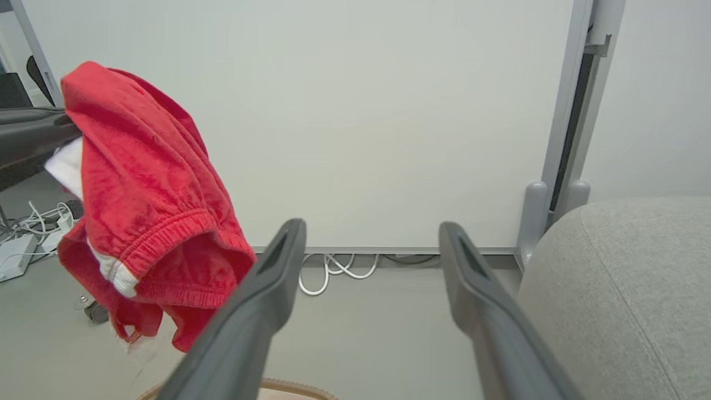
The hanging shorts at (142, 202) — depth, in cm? 18.6
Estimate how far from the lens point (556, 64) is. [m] 0.545
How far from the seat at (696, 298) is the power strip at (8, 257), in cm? 151.9
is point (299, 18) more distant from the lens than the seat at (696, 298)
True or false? true
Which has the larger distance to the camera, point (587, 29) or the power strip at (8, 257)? power strip at (8, 257)
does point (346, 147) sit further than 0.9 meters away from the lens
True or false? false
